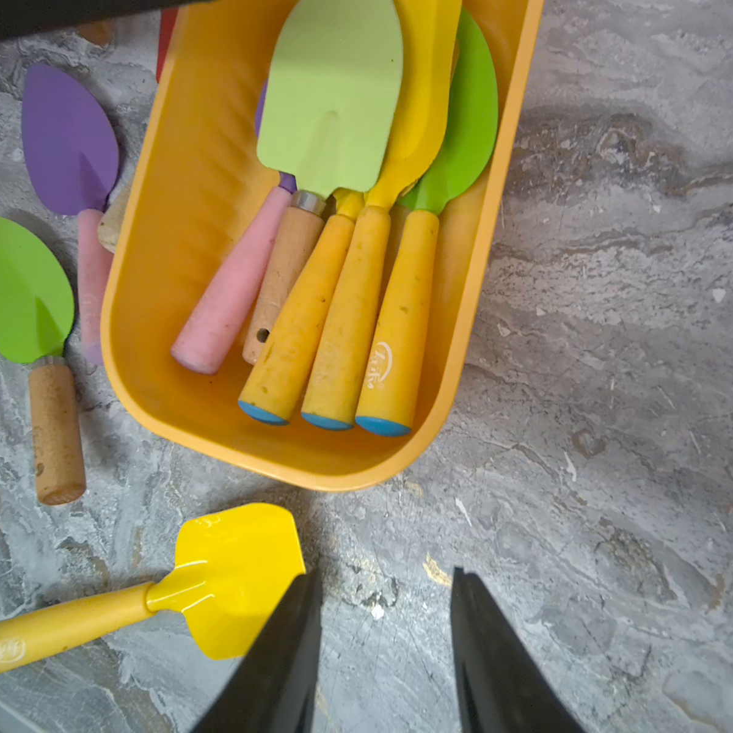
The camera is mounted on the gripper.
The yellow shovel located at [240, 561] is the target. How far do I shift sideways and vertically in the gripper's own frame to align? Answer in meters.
0.083 m to the left, then 0.103 m down.

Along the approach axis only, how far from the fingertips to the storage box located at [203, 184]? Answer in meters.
0.166 m.

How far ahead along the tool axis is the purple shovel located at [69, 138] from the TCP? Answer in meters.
0.251 m.

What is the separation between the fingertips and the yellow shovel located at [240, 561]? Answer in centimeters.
16.1 cm.

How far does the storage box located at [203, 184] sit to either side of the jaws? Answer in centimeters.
9.9 cm to the left.

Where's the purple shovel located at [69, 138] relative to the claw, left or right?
Left.

